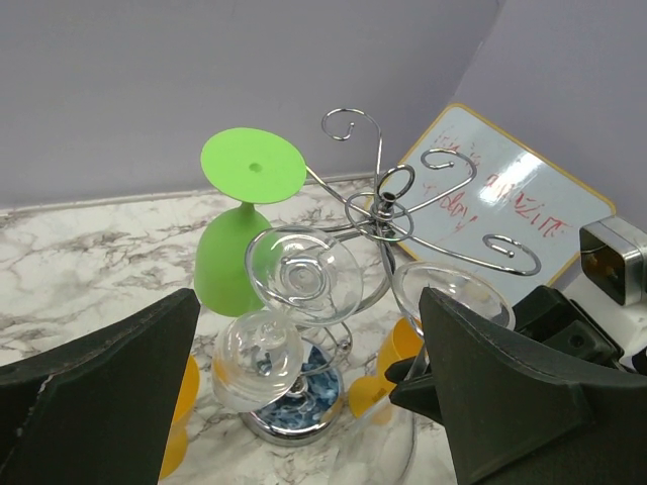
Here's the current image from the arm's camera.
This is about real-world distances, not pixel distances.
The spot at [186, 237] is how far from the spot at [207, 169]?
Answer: ~415 mm
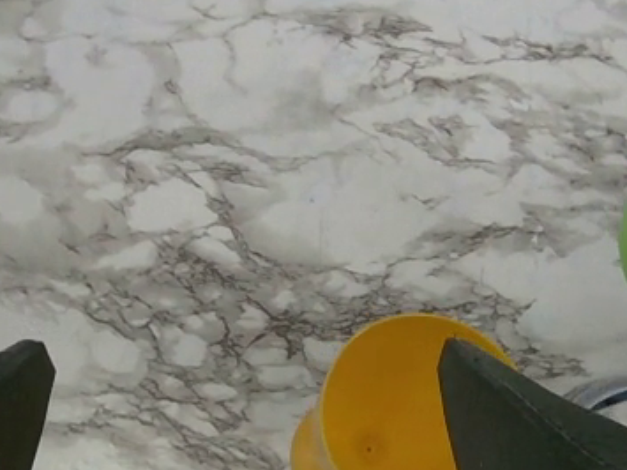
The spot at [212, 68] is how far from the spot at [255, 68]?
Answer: ~31 mm
